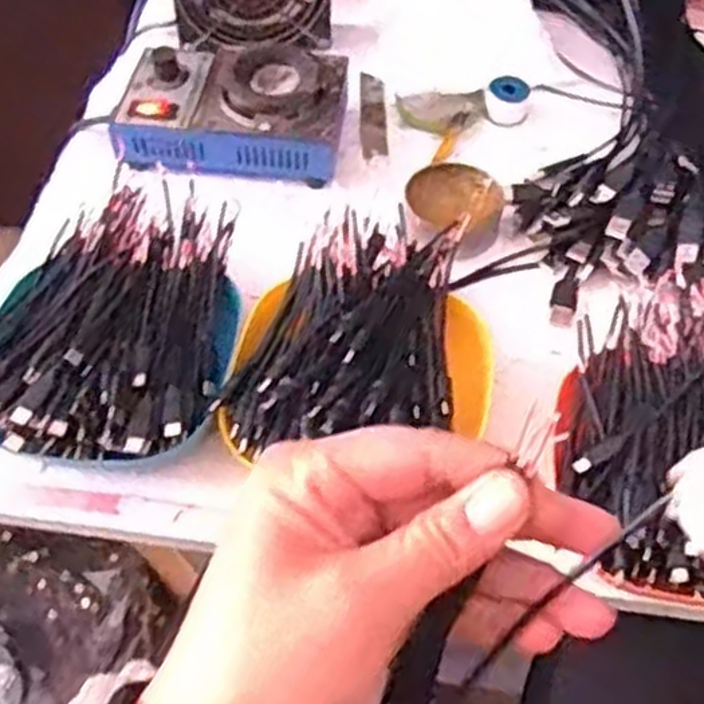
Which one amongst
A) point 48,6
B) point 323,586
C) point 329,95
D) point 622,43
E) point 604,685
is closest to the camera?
point 323,586

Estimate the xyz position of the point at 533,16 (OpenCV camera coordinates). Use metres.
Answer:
(0.144, -0.266, 0.720)

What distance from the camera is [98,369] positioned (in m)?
0.474

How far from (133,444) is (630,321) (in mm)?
266

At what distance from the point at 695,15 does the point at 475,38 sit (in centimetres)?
18.3

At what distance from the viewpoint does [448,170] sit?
609mm

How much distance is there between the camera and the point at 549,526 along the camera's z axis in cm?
26.9

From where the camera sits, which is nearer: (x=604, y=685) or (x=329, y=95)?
(x=604, y=685)

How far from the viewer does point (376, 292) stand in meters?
0.512

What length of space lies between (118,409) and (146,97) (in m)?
0.261

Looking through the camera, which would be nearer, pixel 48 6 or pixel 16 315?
pixel 16 315

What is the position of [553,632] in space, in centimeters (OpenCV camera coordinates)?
(5.7, 7.9, 27.2)

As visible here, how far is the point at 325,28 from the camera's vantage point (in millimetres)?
712

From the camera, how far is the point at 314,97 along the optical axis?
1.998ft

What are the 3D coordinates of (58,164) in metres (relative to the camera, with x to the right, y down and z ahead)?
(-0.206, -0.132, 0.650)

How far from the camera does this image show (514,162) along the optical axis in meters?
0.639

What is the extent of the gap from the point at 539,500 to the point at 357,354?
227 millimetres

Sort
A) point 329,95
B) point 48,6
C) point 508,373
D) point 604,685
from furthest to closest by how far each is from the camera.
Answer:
point 48,6, point 329,95, point 508,373, point 604,685

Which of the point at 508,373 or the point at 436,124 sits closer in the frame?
the point at 508,373

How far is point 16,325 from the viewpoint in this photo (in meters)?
0.507

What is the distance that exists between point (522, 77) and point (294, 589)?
0.532m

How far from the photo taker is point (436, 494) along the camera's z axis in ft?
0.899

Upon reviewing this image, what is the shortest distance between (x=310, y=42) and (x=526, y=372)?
333 mm
